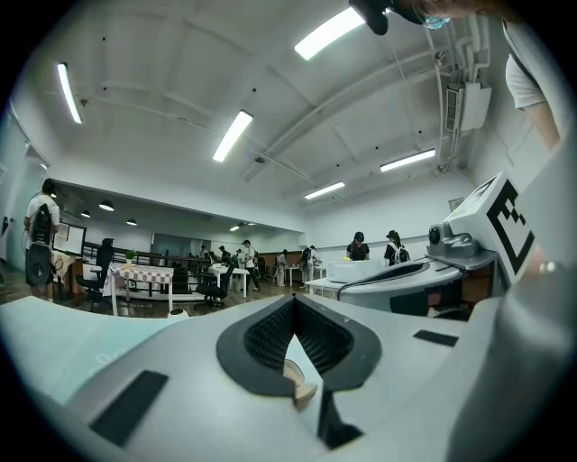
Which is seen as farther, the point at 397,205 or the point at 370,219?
the point at 370,219

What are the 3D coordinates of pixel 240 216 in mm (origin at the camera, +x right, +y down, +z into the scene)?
(-1361, -345, 3593)

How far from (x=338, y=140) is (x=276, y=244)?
431.2cm

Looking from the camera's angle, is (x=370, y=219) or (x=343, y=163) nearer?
(x=343, y=163)

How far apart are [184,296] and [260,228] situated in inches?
148.46

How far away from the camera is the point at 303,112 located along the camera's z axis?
1.982m

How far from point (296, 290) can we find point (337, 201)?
10.678ft

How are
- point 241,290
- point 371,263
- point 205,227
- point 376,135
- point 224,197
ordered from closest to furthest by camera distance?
point 371,263, point 376,135, point 224,197, point 241,290, point 205,227

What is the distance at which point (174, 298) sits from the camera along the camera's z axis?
216.3 cm

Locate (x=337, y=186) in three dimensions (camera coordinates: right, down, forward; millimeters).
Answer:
(1152, -1028, 3121)

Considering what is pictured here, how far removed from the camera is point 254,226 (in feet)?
18.628

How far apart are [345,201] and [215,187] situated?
3.920 meters

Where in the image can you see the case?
(298, 384)

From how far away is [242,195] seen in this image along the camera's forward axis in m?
3.731

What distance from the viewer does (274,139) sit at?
2.611 meters

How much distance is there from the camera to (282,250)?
562.7 cm

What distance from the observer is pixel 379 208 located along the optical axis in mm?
3508

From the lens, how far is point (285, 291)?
4003mm
